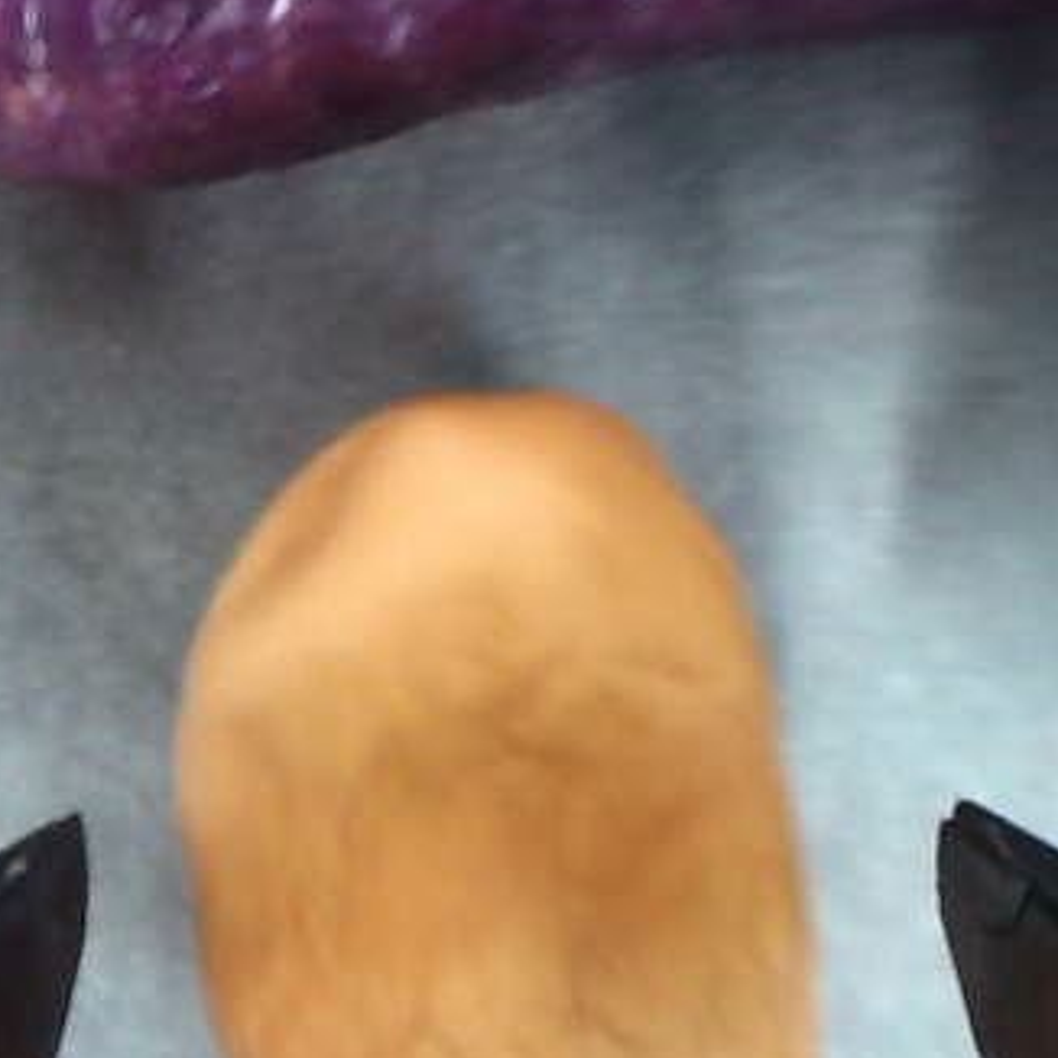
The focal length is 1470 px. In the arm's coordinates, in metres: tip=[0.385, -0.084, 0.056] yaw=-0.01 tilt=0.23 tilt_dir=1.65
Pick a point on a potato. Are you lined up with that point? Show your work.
Potato: pixel (494, 868)
Spot straight below the gripper: (516, 858)
Gap right in the image ≈ -0.001 m
Gap up in the image ≈ 0.003 m
Image right, in the arm's axes = (cos(yaw), sin(yaw)) = (cos(-0.01), sin(-0.01)) = (1.000, -0.010)
Image up, in the arm's axes = (-sin(yaw), cos(yaw)) = (0.010, 1.000)
Move = gap right × image right + gap up × image up = -0.001 × (1.000, -0.010) + 0.003 × (0.010, 1.000) = (-0.001, 0.003) m
New position = tip + move = (0.385, -0.084) + (-0.001, 0.003) = (0.384, -0.081) m
Distance to move = √((-0.001)² + 0.003²) = 0.003 m
Lined up (within 0.02 m)? 0.003 < 0.02, so yes
